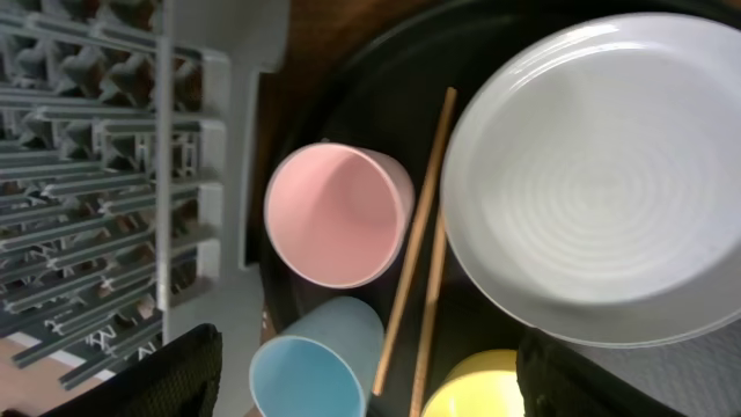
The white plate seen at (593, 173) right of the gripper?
Yes.

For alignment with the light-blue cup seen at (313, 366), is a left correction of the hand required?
Yes.

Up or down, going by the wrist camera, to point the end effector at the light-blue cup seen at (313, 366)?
Down.

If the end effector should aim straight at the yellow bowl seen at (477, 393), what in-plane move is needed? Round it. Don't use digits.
Three inches to the right, seven inches down.

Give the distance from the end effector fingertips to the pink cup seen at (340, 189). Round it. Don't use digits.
Seven inches.

